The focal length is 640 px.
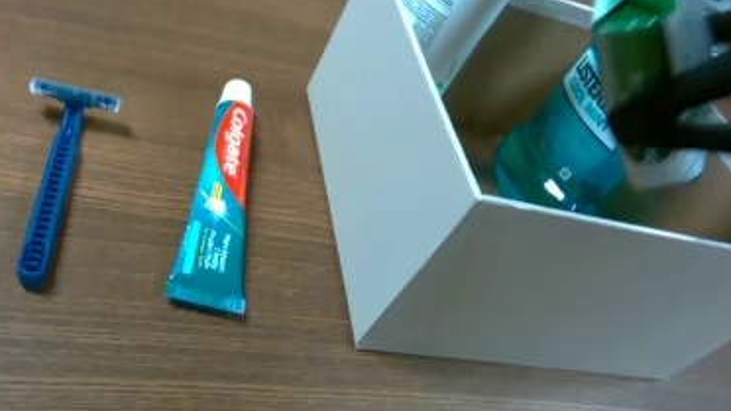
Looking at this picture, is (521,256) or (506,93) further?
(506,93)

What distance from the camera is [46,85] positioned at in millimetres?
292

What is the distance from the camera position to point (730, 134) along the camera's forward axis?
23.8 cm

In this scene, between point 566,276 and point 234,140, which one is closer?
point 566,276

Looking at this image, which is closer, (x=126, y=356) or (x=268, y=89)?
(x=126, y=356)

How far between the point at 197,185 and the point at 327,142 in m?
0.09

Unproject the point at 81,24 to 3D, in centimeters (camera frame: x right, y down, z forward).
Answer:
(-16.7, -10.7, 35.7)

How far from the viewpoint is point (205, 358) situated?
0.824 ft

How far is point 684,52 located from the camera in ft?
0.75

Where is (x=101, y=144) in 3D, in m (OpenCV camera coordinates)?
(-0.132, -0.031, 0.302)

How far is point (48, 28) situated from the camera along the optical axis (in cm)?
34.3

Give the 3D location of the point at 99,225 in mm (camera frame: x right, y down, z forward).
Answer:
(-119, 9, 270)

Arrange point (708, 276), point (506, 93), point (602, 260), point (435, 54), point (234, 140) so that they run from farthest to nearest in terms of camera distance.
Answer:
point (506, 93)
point (435, 54)
point (234, 140)
point (708, 276)
point (602, 260)

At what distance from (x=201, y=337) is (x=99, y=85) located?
160mm

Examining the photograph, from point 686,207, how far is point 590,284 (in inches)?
5.05

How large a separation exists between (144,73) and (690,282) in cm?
28.8

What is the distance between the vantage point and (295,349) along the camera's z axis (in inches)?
10.79

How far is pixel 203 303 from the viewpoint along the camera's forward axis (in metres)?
0.26

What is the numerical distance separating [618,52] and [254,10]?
285 millimetres

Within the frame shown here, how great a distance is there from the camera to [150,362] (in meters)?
0.24

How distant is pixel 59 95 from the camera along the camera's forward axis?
29.4 cm

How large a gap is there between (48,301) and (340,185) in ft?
0.51

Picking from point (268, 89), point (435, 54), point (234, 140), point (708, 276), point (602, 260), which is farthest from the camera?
point (268, 89)
